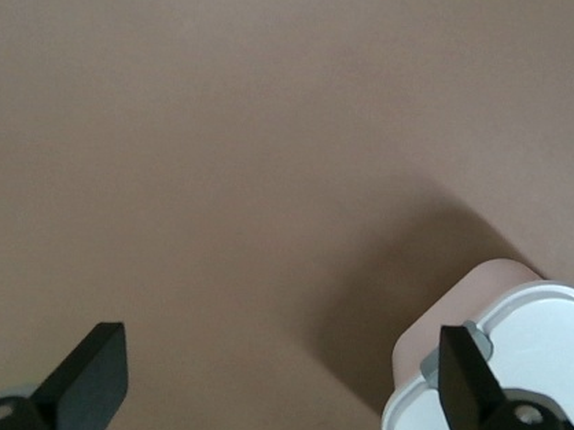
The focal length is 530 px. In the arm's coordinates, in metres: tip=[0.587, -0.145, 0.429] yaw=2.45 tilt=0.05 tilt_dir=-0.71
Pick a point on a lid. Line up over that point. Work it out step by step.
Lid: at (562, 348)
Spot straight below the gripper: (328, 180)
Error right in the image ~ 0.211 m
Error up in the image ~ -0.137 m
Image right, in the arm's axes = (cos(yaw), sin(yaw)) = (cos(2.45), sin(2.45)) = (-0.770, 0.638)
Image up, in the arm's axes = (-sin(yaw), cos(yaw)) = (-0.638, -0.770)
Move = error right * image right + error up * image up = 0.211 * (-0.770, 0.638) + (-0.137) * (-0.638, -0.770) = (-0.075, 0.240) m
Target = tip + move = (0.587, -0.145) + (-0.075, 0.240) = (0.512, 0.095) m
Length of the move = sqrt((-0.075)**2 + 0.240**2) = 0.251 m
Lined up to begin with (within 0.02 m)? 0.251 >= 0.02, so no
